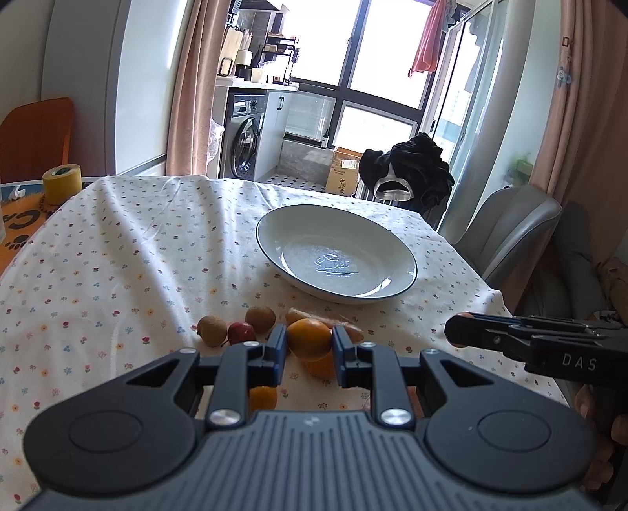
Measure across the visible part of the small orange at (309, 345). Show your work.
Real size ~ 2.2 cm
Endpoints: (309, 318), (309, 361)
Size in the image = 361 - 318 = 43 px
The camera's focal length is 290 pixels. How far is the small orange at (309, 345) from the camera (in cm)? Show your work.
Depth = focal length * real size / size in the image = 290 * 2.2 / 43 = 14.8 cm
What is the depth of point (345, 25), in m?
2.15
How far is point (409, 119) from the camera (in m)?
2.50
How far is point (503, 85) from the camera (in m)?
0.94
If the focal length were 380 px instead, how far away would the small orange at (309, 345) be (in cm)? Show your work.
Depth = focal length * real size / size in the image = 380 * 2.2 / 43 = 19.4 cm
